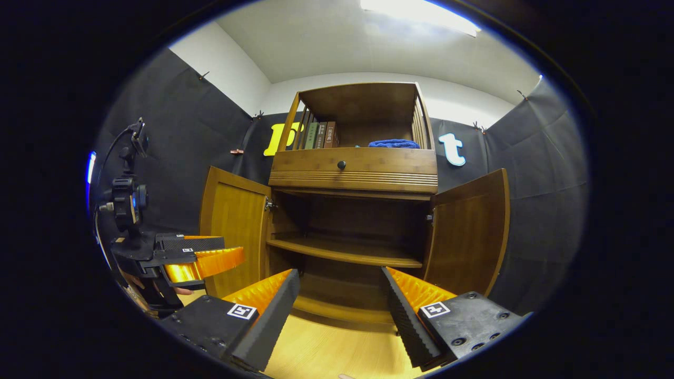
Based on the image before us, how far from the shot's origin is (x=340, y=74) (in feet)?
5.493

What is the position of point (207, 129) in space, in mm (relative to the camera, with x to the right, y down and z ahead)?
(-829, -462, 763)

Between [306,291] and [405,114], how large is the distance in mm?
1134

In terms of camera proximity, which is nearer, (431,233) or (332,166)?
(431,233)

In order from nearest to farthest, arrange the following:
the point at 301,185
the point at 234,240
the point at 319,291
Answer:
the point at 234,240 → the point at 301,185 → the point at 319,291

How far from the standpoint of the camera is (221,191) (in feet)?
1.150

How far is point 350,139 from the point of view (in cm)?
91.6

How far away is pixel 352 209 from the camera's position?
83.4 centimetres

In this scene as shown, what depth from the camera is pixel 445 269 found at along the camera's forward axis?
0.893 feet

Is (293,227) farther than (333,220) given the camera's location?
No

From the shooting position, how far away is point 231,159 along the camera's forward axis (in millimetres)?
1005

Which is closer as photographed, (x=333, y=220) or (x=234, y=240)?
(x=234, y=240)

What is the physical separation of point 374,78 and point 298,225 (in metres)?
2.014

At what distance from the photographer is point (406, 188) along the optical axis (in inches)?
16.60

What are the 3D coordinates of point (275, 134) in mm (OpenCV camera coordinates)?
(-455, -486, 1094)

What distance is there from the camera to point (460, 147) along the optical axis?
90.7 centimetres

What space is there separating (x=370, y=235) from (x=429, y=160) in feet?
1.657

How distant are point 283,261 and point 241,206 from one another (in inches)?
14.41

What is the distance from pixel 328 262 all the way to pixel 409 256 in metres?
0.474

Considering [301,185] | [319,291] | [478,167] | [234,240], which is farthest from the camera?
[478,167]

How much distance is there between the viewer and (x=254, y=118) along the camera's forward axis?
1.199 metres

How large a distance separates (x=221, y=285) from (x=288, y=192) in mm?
445

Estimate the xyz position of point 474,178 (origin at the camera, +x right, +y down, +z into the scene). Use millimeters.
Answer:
(905, -113, 850)
